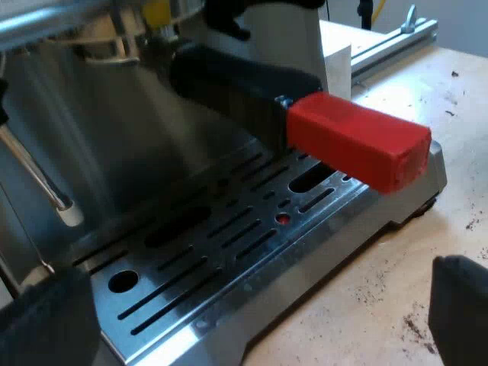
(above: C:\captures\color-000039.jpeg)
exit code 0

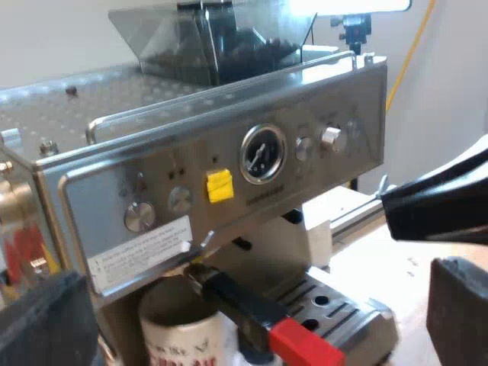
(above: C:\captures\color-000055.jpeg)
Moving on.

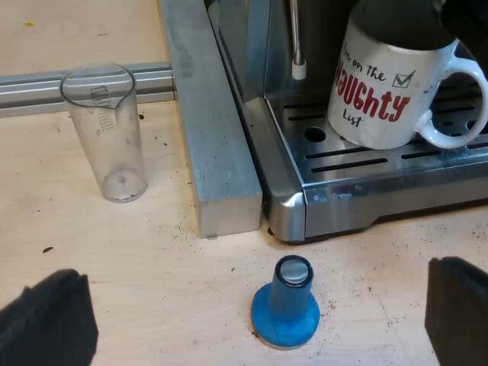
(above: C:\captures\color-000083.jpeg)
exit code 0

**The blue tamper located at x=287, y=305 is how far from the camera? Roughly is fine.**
The blue tamper located at x=287, y=305 sits about 30 centimetres away.

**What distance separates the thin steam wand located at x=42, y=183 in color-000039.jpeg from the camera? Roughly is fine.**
I'd say 29 centimetres.

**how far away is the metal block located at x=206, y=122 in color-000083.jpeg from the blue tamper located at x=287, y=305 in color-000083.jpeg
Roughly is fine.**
The distance is about 18 centimetres.

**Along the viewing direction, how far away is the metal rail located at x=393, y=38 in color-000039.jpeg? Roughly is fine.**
That's 65 centimetres.

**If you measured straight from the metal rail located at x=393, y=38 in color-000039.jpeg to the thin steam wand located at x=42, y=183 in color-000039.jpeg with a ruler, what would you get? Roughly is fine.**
Straight line: 53 centimetres.

